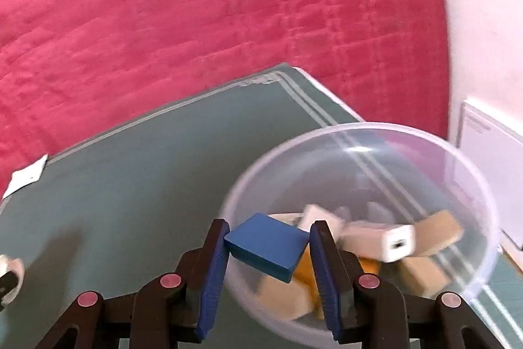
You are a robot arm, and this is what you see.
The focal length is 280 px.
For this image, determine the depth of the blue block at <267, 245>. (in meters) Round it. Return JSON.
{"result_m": 0.11}
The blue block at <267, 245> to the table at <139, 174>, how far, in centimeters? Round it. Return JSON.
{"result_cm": 33}
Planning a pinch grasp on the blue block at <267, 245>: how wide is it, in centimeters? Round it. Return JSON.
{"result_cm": 3}
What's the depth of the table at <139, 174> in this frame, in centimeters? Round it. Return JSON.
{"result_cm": 39}
